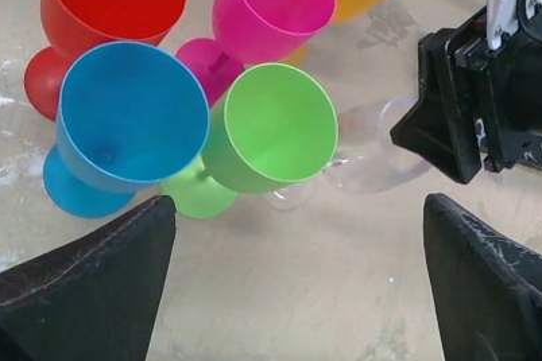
the blue cup side relative to gripper (left/right) - Left
sensor-to-blue cup distance - 35.7cm
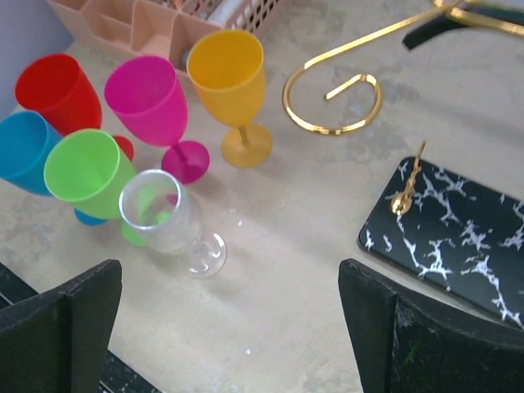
the gold hook seen at column 400, row 204 side relative to gripper (left/right) - Right
sensor-to-gold hook seen at column 400, row 204 distance - 44.3cm
